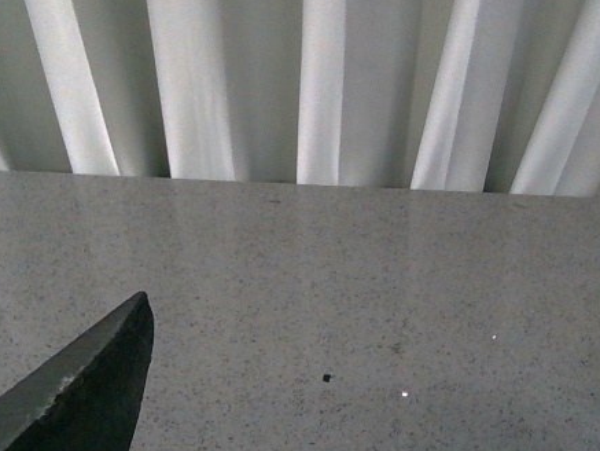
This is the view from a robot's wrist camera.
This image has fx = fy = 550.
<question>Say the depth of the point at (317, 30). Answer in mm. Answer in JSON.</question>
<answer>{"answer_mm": 539}</answer>
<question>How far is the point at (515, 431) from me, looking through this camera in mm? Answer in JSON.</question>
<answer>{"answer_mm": 387}</answer>
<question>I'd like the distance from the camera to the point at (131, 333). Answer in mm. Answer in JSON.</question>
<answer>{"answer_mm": 91}</answer>
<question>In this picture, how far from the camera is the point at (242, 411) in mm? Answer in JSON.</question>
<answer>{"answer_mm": 400}</answer>
